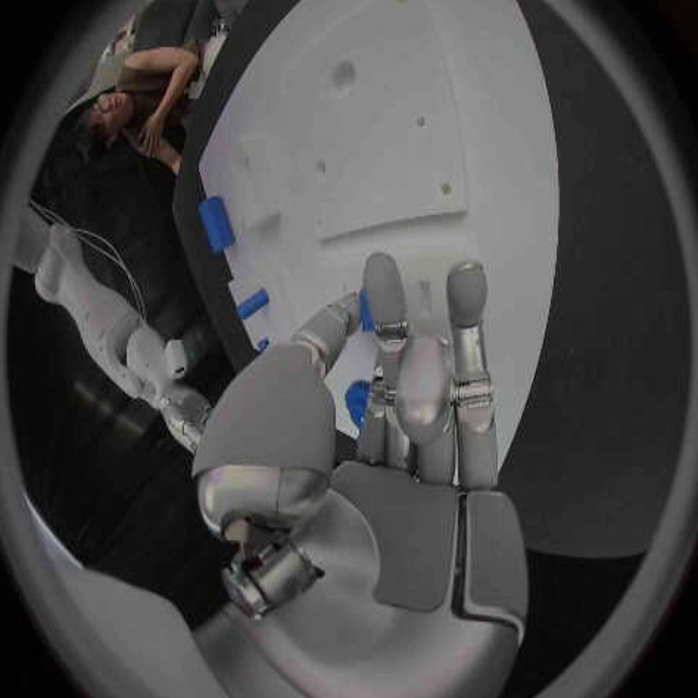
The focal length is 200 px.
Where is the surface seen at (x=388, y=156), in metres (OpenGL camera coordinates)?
(0.022, 0.086, -0.091)

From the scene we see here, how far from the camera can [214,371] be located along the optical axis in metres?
1.176

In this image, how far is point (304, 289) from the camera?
189 mm

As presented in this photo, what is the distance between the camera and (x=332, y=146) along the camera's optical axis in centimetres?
10.5

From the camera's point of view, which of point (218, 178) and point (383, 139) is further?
point (218, 178)

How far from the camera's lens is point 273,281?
0.197 metres

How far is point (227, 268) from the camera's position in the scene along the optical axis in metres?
0.286

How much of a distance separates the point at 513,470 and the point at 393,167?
0.805ft

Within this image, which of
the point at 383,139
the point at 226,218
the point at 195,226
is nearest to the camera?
the point at 383,139

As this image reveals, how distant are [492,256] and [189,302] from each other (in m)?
1.317

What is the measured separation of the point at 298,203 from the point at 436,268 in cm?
11.6

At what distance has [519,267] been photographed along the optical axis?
3.30 inches

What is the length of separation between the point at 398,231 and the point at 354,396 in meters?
0.137

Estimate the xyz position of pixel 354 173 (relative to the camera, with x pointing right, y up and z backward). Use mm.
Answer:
(3, 88, -106)

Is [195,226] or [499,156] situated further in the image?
[195,226]

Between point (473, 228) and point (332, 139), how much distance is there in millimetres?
98

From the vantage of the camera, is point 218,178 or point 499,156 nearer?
point 499,156

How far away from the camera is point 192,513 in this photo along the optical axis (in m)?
0.636

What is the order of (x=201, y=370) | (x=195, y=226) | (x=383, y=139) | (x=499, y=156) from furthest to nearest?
(x=201, y=370) → (x=195, y=226) → (x=383, y=139) → (x=499, y=156)

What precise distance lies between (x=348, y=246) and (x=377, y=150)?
5.9 centimetres

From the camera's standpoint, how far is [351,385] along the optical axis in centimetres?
21.2

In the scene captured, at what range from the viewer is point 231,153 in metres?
0.154

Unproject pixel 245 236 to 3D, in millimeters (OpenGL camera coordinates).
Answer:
(-126, 109, -209)
